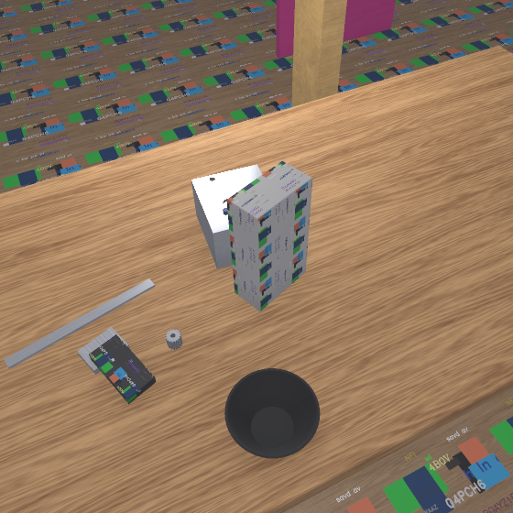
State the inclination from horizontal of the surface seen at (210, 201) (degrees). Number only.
0
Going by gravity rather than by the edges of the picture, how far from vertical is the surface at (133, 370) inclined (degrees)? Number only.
81
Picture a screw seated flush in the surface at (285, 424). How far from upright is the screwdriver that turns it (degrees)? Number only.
0
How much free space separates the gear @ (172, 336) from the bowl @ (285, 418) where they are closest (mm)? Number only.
116
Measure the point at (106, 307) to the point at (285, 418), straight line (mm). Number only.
302
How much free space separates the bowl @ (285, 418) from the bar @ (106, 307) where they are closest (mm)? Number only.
228
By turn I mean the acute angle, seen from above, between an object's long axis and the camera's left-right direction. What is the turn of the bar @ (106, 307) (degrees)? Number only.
38
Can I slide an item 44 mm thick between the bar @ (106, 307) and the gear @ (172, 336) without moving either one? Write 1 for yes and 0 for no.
1
